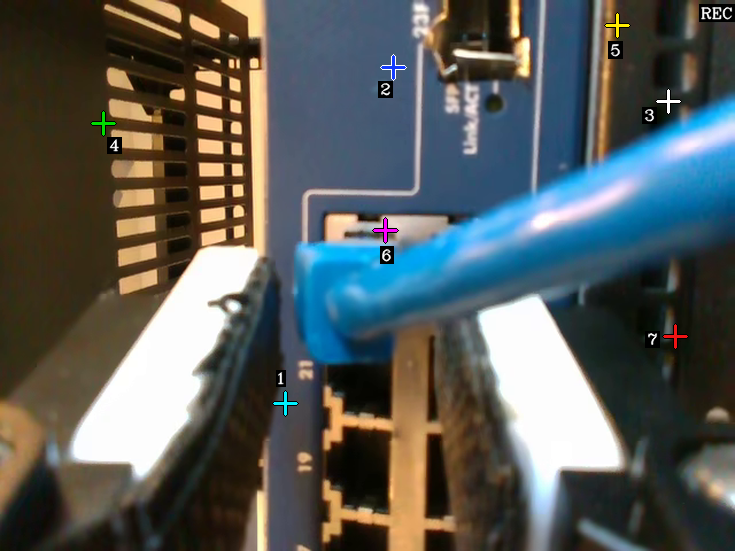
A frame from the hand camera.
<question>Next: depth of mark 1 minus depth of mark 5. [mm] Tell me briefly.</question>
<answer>Measured from the camera, mark 1 sits behind mark 5 by 26 millimeters.</answer>
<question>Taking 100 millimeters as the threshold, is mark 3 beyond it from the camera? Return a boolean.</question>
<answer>false</answer>
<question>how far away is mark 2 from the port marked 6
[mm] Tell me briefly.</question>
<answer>The 3D distance between the port marked 6 and mark 2 comes to 22 millimeters.</answer>
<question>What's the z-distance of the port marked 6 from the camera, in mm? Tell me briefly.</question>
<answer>Seen from the camera, the port marked 6 lies at a depth of 96 millimeters.</answer>
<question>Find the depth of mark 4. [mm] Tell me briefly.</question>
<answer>The range from the camera to mark 4 is 319 millimeters.</answer>
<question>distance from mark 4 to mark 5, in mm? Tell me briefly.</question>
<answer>The direct distance between mark 4 and mark 5 works out to 287 millimeters.</answer>
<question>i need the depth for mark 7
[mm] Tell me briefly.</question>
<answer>The depth of mark 7 is 81 millimeters.</answer>
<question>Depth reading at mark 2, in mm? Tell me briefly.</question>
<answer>Along the camera's viewing axis, mark 2 is 93 millimeters out.</answer>
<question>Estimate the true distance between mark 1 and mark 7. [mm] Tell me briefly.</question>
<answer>The real-world distance between mark 1 and mark 7 is approximately 54 millimeters.</answer>
